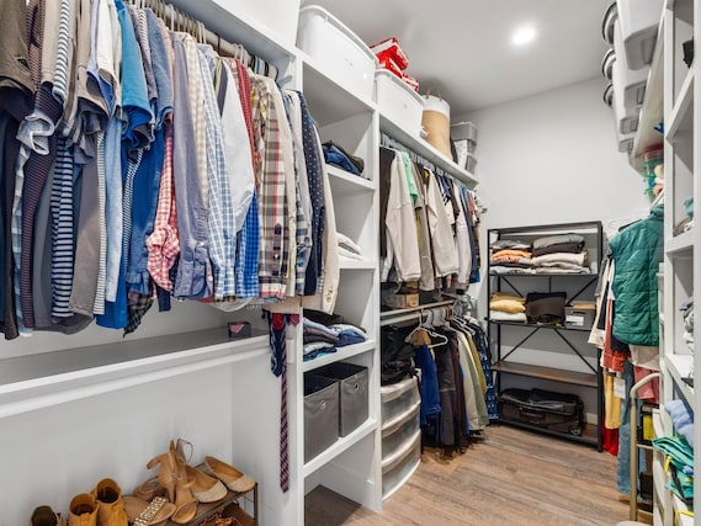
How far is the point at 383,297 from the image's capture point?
224 centimetres

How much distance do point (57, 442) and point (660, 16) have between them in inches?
91.8

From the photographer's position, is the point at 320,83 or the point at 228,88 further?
the point at 320,83

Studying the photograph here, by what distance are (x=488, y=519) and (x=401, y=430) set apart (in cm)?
55

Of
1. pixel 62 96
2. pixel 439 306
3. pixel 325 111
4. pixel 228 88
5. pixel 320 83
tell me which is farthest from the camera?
pixel 439 306

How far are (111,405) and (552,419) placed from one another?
266 cm

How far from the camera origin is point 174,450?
130 centimetres

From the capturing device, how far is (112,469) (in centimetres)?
121

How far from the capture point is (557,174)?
296 centimetres

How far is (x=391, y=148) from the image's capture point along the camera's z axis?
2063 millimetres

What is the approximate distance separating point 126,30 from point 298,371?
1114mm

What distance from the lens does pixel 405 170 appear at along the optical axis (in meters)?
2.03

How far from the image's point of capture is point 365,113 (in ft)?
6.04

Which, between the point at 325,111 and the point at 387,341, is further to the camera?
the point at 387,341

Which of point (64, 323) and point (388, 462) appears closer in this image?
point (64, 323)

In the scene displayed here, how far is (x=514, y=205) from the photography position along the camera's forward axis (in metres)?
3.12

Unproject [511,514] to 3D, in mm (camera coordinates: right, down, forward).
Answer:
(771, 1207, 1808)

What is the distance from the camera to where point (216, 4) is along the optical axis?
3.48ft

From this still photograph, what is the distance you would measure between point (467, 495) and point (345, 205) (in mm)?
1639

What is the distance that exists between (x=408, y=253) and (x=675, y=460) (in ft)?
4.11

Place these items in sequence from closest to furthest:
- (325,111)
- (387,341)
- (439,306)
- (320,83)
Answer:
(320,83), (325,111), (387,341), (439,306)

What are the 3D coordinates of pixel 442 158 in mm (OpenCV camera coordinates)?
(641, -733, 2609)

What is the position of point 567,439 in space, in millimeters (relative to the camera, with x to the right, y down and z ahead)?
(1466, 1195, 2572)
